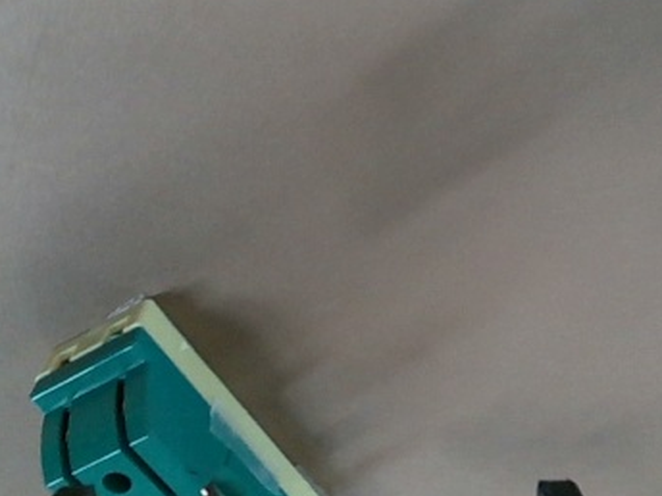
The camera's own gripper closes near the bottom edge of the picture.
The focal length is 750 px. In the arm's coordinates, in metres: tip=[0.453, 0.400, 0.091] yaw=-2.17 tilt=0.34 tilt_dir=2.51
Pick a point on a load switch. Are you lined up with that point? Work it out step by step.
Load switch: at (181, 471)
Spot straight below the gripper: (335, 282)
Offset right in the image ~ -0.045 m
Offset up in the image ~ -0.038 m
Image right, in the arm's axes = (cos(yaw), sin(yaw)) = (cos(-2.17), sin(-2.17)) = (-0.564, -0.826)
Image up, in the arm's axes = (-sin(yaw), cos(yaw)) = (0.826, -0.564)
Move = offset right * image right + offset up * image up = -0.045 * (-0.564, -0.826) + (-0.038) * (0.826, -0.564) = (-0.006, 0.059) m
New position = tip + move = (0.453, 0.400) + (-0.006, 0.059) = (0.447, 0.459) m
Distance to move = sqrt((-0.006)**2 + 0.059**2) = 0.059 m
Lined up (within 0.02 m)? 0.059 >= 0.02, so no
